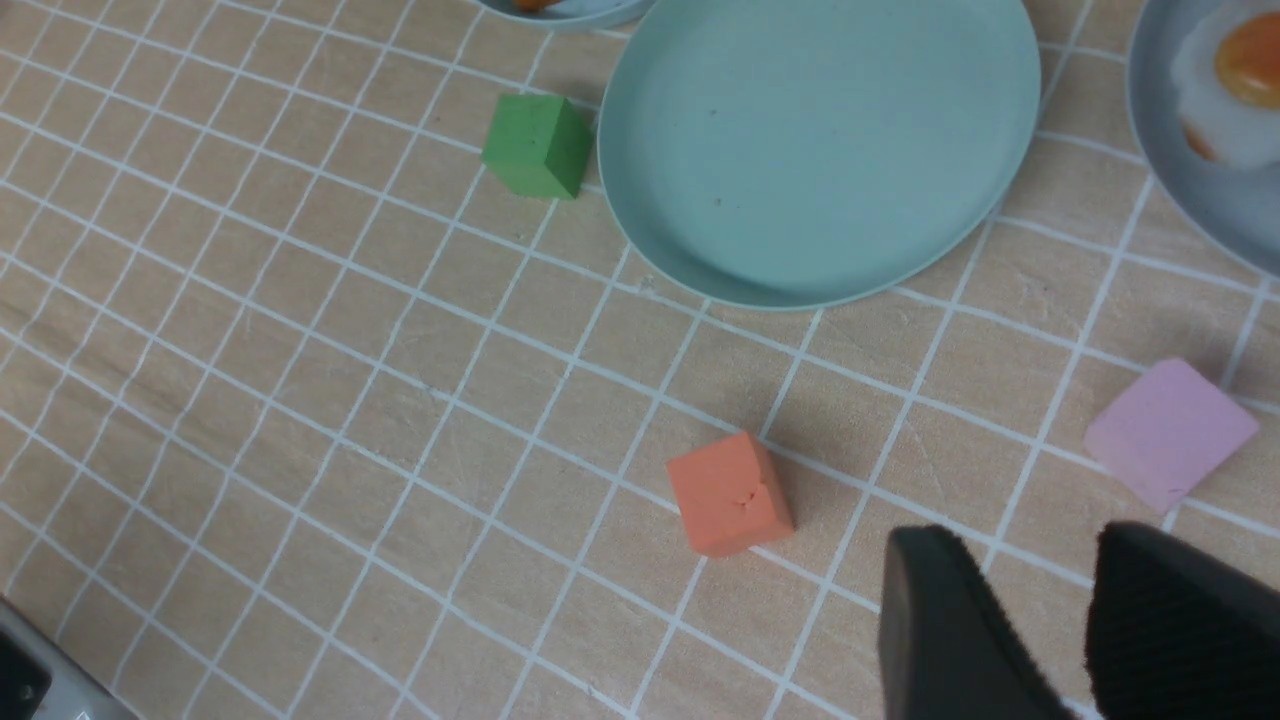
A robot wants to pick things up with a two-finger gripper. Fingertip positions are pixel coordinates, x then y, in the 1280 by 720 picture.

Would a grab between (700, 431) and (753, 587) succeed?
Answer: Yes

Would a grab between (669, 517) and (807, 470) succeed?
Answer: Yes

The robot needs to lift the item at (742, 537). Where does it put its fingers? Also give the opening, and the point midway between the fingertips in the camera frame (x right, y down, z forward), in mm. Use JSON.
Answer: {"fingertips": [[673, 525], [809, 475]], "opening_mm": 58, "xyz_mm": [32, 49, 355]}

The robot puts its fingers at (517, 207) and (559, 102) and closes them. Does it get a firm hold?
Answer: Yes

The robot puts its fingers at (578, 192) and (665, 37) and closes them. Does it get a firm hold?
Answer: No

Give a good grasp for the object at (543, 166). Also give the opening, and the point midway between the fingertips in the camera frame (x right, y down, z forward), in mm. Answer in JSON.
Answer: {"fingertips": [[499, 231], [586, 80]], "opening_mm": 85, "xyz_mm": [-56, -106, 436]}

